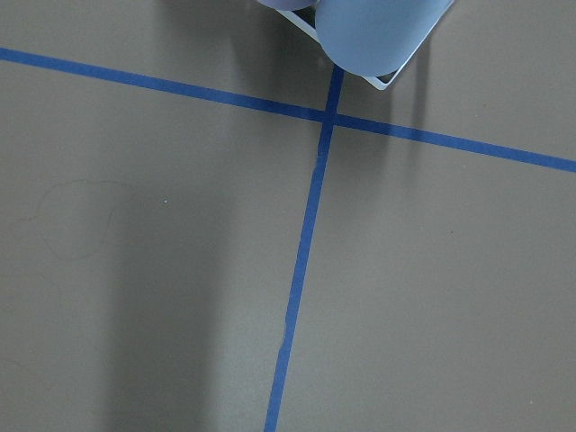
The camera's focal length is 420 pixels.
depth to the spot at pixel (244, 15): 35.7cm
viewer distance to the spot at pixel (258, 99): 35.9cm
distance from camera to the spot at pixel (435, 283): 36.7cm
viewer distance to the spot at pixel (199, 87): 35.6cm
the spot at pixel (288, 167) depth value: 36.0cm
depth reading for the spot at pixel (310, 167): 36.1cm
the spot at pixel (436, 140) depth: 36.5cm
